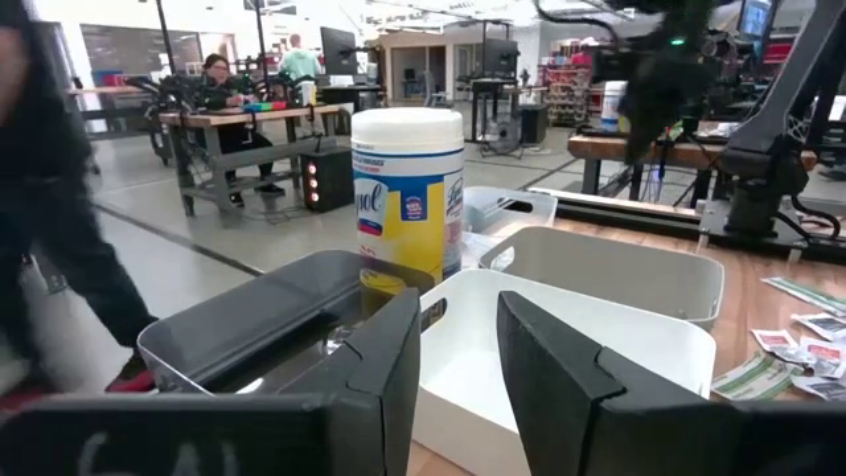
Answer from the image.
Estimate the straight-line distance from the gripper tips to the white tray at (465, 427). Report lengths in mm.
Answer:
Distance is 181 mm.
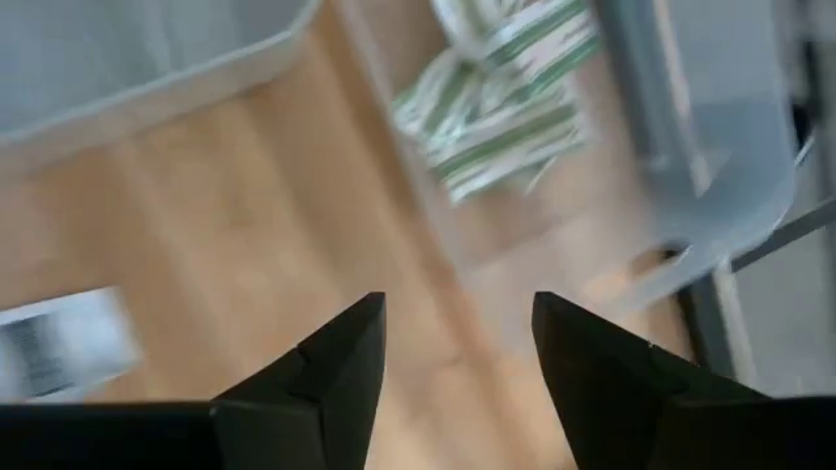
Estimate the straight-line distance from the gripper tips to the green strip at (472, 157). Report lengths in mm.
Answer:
Distance is 121 mm.
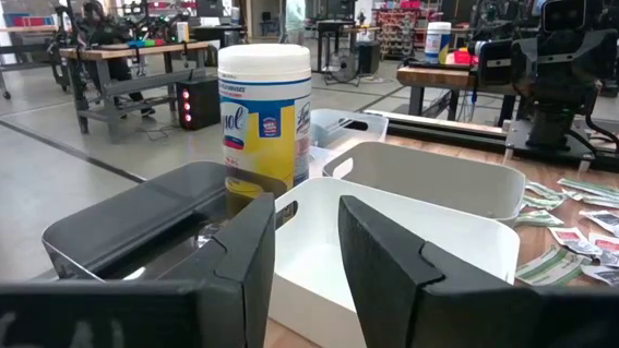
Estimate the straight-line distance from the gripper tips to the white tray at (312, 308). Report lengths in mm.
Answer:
Distance is 182 mm.
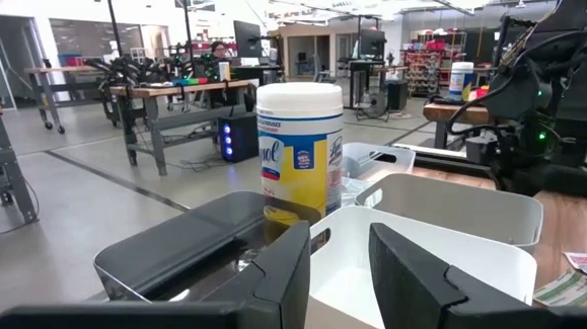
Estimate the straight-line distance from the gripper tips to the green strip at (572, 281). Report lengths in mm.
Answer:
Distance is 397 mm.
